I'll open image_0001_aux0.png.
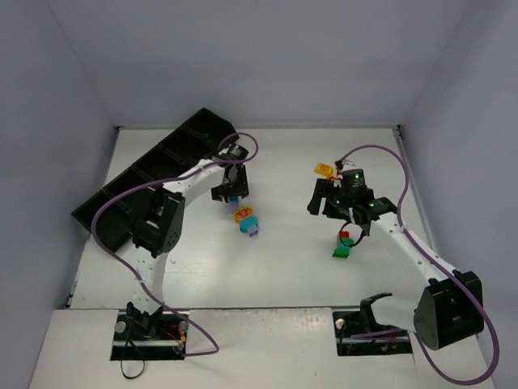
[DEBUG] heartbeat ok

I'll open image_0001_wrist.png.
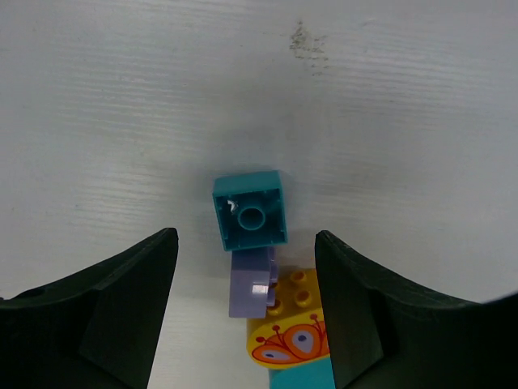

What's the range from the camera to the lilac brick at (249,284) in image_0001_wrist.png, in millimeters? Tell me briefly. It's 156 millimetres away.
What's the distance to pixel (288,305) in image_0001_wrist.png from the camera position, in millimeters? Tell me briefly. Its depth is about 172 millimetres.
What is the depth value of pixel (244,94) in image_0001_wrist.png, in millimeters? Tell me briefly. Pixel (244,94) in image_0001_wrist.png sits about 146 millimetres away.
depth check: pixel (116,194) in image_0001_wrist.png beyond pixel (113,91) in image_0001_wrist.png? Yes
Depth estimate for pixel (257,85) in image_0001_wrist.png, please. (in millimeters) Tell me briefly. Somewhere near 144 millimetres.
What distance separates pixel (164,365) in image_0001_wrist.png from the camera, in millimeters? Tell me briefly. 222 millimetres from the camera.
